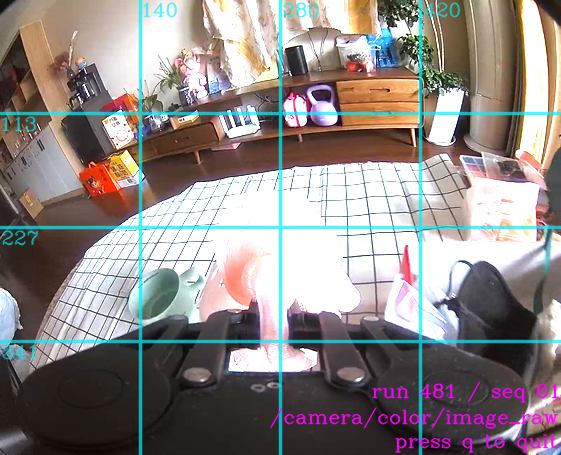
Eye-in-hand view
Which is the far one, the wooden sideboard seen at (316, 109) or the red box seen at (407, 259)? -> wooden sideboard
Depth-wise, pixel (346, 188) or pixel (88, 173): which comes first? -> pixel (346, 188)
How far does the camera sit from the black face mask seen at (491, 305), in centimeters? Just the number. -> 16.9
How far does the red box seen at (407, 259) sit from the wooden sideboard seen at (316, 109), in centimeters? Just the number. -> 142.8
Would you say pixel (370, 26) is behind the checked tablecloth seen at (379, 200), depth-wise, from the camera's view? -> yes
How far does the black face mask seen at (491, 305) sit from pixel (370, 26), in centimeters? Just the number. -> 162.2
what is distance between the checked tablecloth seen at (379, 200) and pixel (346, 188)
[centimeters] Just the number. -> 7.5
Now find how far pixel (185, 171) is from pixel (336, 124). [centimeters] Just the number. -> 113.3
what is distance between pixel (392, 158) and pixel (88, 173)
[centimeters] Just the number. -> 252.3
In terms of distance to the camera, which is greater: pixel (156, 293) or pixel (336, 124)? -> pixel (336, 124)
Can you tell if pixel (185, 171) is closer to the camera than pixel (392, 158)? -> no
